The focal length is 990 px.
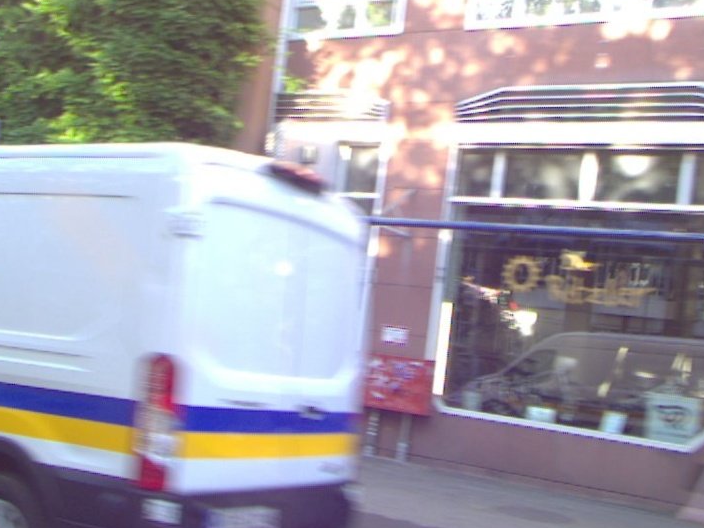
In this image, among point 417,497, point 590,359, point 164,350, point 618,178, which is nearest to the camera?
point 164,350

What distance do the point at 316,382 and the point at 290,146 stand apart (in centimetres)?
854

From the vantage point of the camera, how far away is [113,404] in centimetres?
472

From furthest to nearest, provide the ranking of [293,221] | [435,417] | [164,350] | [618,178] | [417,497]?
[618,178], [435,417], [417,497], [293,221], [164,350]

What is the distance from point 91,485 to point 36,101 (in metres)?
11.1

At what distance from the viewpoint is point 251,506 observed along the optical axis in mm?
4952

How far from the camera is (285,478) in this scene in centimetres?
525

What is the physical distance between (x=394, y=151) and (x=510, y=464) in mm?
4651

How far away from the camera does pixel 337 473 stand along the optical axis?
18.8ft

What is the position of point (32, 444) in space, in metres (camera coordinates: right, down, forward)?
(-1.64, 0.89, 4.94)

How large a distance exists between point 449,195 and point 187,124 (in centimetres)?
384

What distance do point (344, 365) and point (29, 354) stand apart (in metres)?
1.86

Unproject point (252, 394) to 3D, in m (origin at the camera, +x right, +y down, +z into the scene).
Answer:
(-0.52, 0.65, 5.04)

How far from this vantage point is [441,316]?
551 inches

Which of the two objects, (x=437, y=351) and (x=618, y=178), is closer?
(x=437, y=351)

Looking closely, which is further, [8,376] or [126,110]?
[126,110]

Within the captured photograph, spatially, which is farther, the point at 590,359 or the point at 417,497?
the point at 590,359

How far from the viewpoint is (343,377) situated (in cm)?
590

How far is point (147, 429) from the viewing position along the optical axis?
4614 mm

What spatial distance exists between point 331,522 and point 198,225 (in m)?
1.95

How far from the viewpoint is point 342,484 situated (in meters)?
5.82

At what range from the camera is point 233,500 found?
15.9 ft

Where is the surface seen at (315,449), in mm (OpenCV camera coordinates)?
(-213, 1014, 5541)
